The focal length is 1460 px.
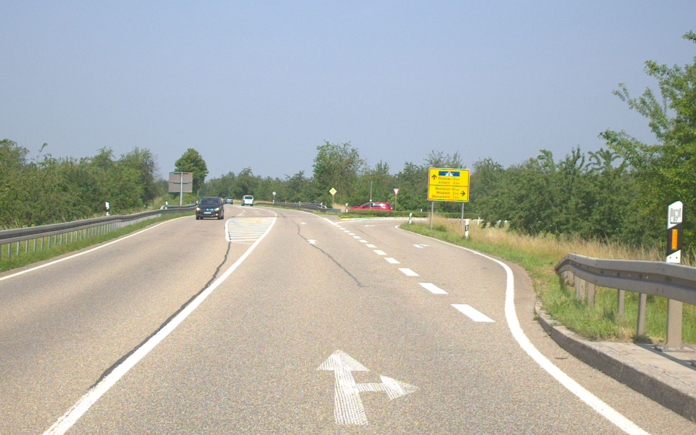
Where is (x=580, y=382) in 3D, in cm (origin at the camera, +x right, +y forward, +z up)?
(192, 1202, -135)

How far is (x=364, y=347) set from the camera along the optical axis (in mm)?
14420

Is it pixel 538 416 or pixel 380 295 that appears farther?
pixel 380 295

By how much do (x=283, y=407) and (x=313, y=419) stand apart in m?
0.58

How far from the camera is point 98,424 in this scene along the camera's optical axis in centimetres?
929

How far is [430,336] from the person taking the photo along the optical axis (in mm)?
15820

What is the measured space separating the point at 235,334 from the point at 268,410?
5.42 meters

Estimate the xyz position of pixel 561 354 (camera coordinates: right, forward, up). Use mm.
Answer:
(2081, 14232, -1326)

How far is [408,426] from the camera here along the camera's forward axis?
952cm

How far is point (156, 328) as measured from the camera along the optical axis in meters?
15.8

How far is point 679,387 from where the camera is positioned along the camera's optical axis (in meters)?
10.6

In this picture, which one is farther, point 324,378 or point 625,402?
point 324,378

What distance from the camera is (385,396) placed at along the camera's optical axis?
426 inches

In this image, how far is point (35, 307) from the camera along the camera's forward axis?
18810mm

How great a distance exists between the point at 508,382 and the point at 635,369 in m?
1.05

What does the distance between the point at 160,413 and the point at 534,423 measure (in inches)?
99.3

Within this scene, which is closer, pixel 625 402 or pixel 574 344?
pixel 625 402

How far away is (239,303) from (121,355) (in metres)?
6.46

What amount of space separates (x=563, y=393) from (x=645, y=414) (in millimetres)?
1150

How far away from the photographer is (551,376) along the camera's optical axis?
12.4 meters

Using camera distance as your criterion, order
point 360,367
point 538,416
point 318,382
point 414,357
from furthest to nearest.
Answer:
1. point 414,357
2. point 360,367
3. point 318,382
4. point 538,416

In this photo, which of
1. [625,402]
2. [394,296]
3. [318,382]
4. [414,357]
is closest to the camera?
[625,402]

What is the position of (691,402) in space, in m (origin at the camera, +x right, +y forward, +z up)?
(2.42, 10.31, -1.29)
